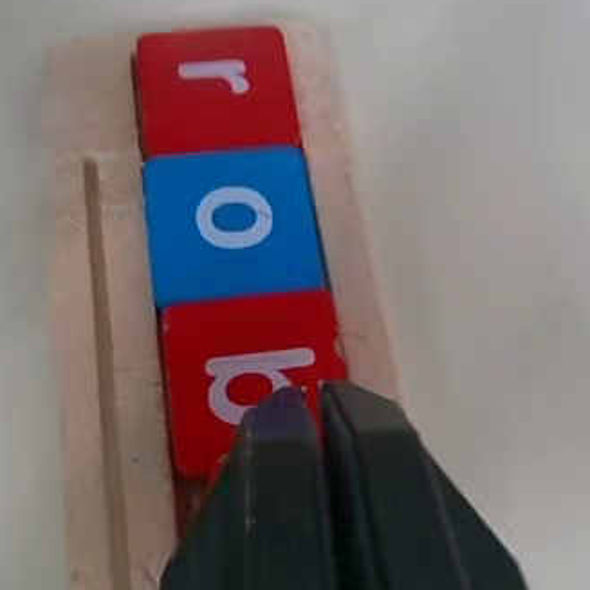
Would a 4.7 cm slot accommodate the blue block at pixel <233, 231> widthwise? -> yes
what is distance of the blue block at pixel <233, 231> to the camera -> about 0.128 m
